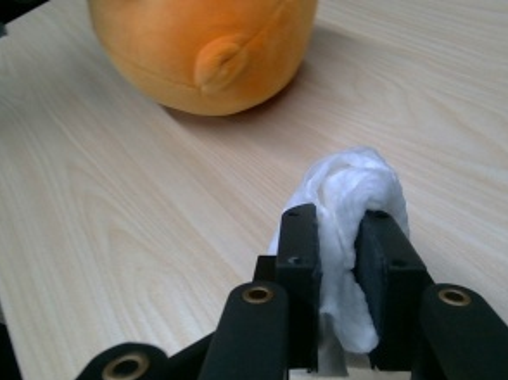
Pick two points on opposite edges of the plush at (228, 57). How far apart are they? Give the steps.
Real size ≈ 11.5 cm
Opposite edges: (109, 57), (303, 57)
Size in pixels = 303 - 109 = 194 px
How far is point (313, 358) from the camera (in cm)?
7.5
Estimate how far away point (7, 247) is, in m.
0.230
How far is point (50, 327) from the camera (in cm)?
18.8
